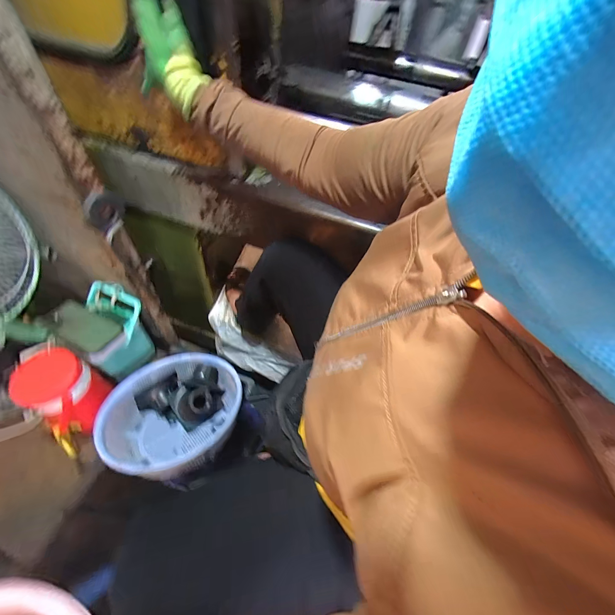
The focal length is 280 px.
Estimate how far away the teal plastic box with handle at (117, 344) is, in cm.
65.4
